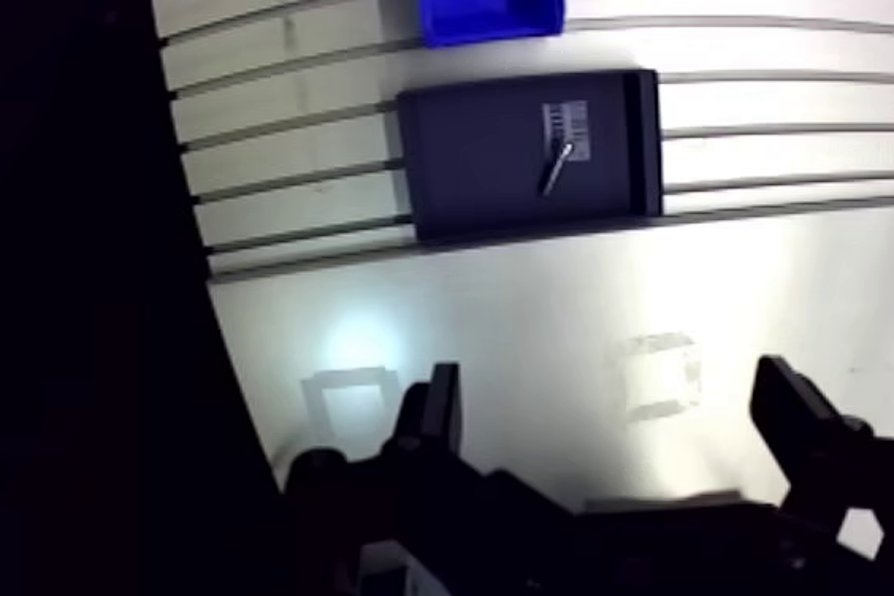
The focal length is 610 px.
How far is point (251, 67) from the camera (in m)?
0.457
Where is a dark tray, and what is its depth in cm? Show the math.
Location: (458, 149)
Edges: (405, 170), (661, 138)
Size in the image = √((661 − 405)² + (170 − 138)²) = 258 px
Actual size ≈ 21.1 cm
Distance from the camera = focal length × actual size / size in the image = 610 × 21.1 / 258 = 49.9 cm
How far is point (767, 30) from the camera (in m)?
0.463
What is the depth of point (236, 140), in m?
0.485
